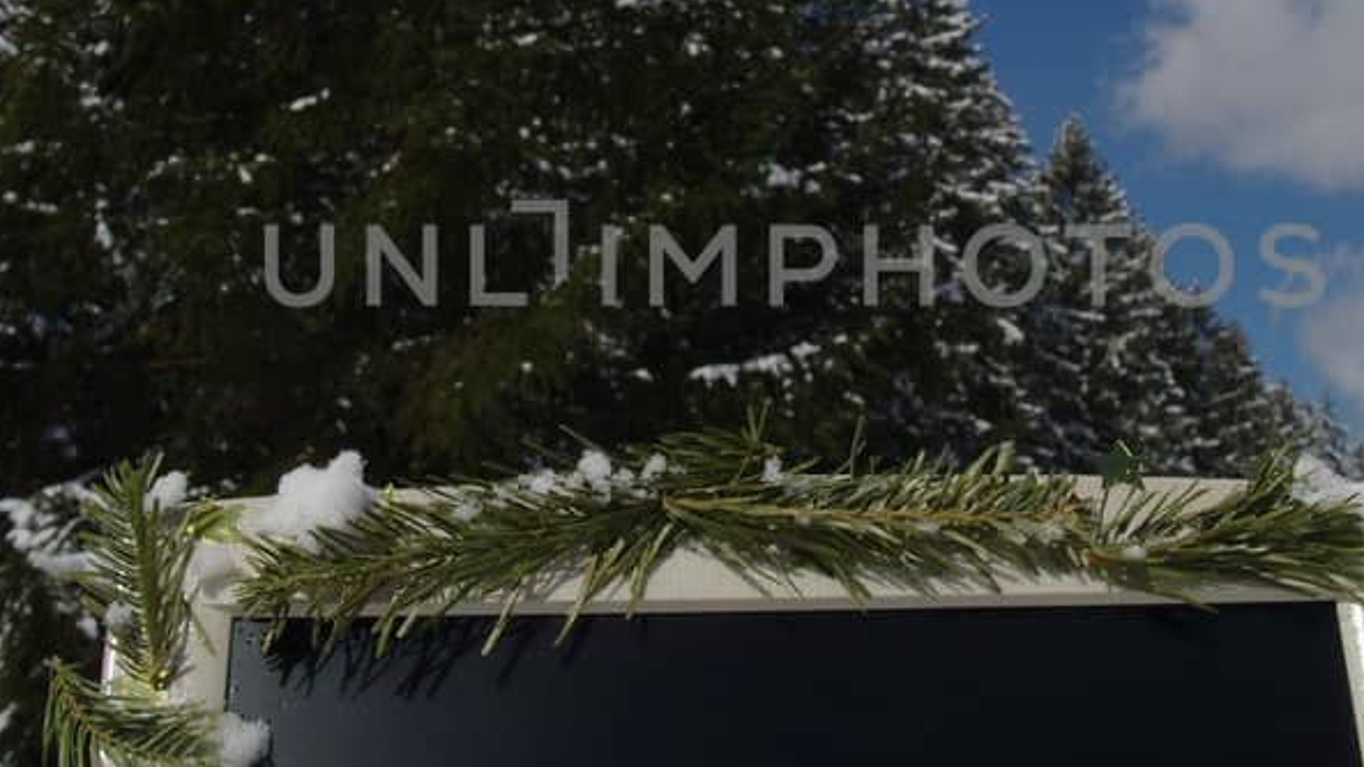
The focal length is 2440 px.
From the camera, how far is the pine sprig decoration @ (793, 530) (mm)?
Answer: 651 millimeters
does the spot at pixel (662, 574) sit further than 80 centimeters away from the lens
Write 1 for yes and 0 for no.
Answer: 0
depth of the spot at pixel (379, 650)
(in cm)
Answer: 63.5 centimeters
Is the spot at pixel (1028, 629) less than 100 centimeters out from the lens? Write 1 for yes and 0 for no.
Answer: 1
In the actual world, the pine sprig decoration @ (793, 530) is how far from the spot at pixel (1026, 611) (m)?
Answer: 0.066 meters
